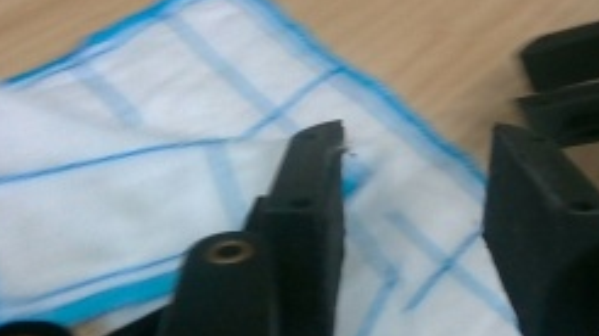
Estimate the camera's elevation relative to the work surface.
~183 mm
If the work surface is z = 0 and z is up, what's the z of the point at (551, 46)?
~42 mm
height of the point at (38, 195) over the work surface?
~29 mm
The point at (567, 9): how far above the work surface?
~0 mm
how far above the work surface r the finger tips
~87 mm
